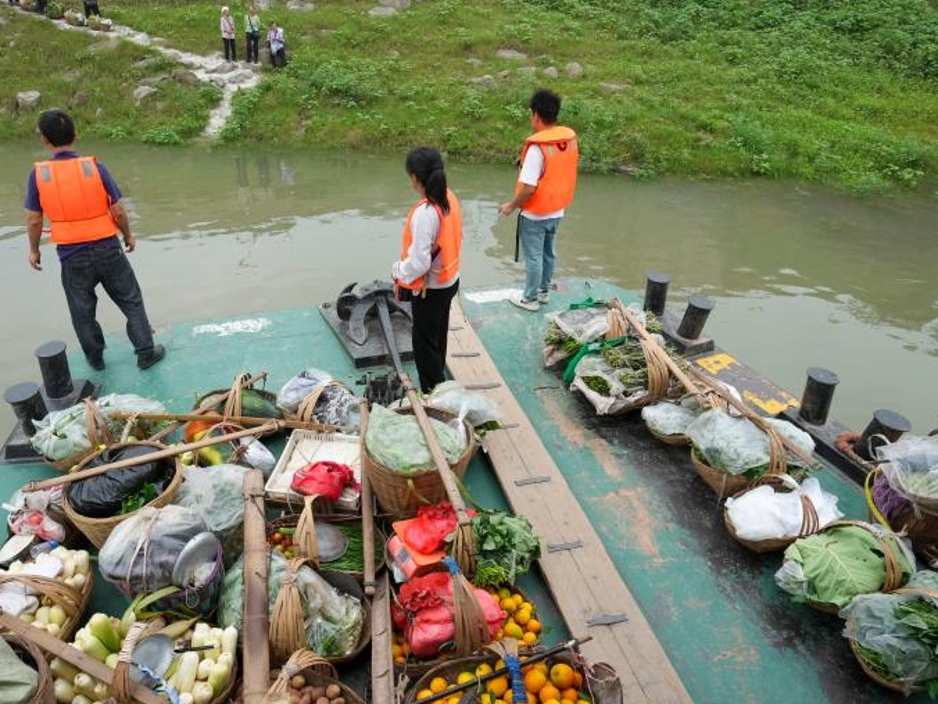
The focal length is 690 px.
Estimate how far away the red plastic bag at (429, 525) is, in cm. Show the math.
Edge pixels: (403, 528), (455, 528)
Real size ≈ 27.2 cm
Size in the image = 455 − 403 = 52 px
Depth = focal length × real size / size in the image = 690 × 27.2 / 52 = 360.9 cm
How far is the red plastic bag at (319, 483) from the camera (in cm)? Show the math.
Edge pixels: (293, 475), (357, 485)
Real size ≈ 38.4 cm
Size in the image = √((357 − 293)² + (485 − 475)²) = 65 px
Depth = focal length × real size / size in the image = 690 × 38.4 / 65 = 407.6 cm
